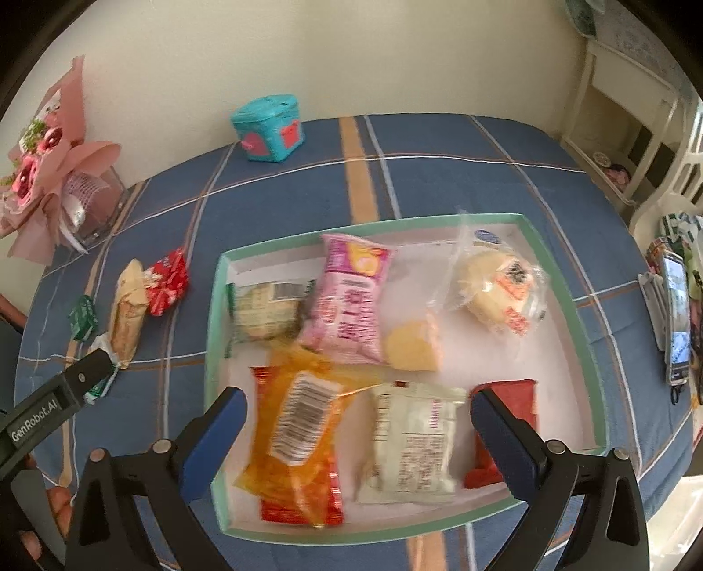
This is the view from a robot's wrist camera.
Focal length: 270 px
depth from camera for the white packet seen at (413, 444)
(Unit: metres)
About 0.150 m.

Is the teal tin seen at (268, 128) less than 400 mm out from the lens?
Yes.

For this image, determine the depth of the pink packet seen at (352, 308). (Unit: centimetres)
About 17.4 cm.

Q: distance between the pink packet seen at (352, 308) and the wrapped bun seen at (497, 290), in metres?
About 0.099 m.

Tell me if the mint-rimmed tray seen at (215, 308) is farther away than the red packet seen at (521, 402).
Yes.

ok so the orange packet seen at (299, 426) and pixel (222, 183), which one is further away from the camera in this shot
Pixel (222, 183).

